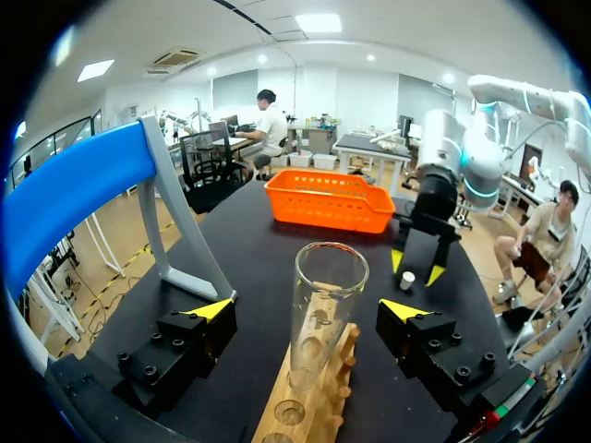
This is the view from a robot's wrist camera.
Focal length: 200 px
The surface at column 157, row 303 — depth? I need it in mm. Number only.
245
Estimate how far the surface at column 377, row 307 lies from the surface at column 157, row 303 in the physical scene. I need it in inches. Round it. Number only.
14
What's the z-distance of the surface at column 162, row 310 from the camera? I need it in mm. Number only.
236
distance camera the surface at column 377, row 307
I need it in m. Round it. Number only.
0.27
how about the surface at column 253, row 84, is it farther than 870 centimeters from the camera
No.
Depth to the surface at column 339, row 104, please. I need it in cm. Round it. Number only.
413
